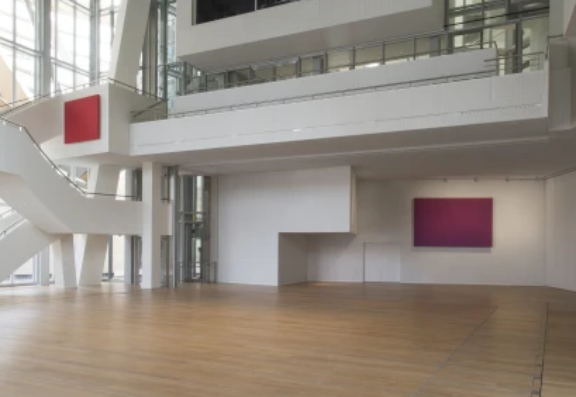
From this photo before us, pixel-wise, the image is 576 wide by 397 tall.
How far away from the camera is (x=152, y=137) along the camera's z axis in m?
15.4

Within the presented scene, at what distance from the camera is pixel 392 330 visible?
953cm

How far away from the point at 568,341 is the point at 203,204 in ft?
42.1

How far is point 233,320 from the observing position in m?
10.5

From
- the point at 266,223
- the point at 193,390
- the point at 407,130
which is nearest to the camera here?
the point at 193,390

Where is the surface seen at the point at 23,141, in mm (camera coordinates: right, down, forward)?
(-6142, -1326, 13365)

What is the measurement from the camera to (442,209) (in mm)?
19325

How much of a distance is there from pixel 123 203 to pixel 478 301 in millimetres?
9427

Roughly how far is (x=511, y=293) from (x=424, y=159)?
434 cm

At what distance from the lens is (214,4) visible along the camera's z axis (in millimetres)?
16716

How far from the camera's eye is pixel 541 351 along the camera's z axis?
7.84 m

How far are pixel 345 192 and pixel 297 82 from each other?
3.79 meters

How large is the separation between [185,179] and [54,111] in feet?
16.2

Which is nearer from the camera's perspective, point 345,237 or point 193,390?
point 193,390

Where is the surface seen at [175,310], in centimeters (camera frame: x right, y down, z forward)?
(-226, 221, 1184)

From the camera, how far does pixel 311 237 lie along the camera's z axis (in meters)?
20.9

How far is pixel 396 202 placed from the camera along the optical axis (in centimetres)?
1992

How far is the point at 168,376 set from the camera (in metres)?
6.04

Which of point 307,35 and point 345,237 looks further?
point 345,237

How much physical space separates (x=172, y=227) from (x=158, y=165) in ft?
6.46

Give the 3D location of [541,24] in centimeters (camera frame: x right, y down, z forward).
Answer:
(525, -363, 1239)

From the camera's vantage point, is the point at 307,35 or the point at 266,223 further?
the point at 266,223

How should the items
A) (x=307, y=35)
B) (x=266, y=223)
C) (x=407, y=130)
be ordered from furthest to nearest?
(x=266, y=223), (x=307, y=35), (x=407, y=130)
